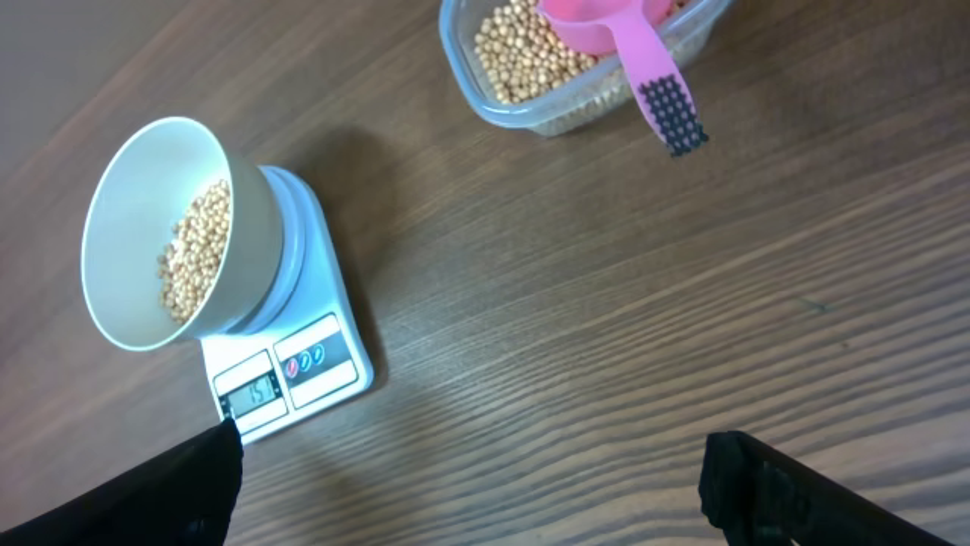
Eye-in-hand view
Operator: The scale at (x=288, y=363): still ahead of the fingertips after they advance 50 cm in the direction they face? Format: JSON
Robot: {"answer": false}
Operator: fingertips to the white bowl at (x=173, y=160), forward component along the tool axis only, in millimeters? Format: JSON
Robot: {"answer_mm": 312}
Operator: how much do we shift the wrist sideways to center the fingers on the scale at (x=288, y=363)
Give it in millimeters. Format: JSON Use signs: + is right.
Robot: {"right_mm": -151}
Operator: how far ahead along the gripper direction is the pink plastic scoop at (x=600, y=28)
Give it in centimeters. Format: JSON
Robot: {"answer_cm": 21.3}
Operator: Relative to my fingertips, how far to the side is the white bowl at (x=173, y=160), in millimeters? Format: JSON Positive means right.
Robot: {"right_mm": -244}
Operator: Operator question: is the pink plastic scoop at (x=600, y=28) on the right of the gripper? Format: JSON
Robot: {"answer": true}
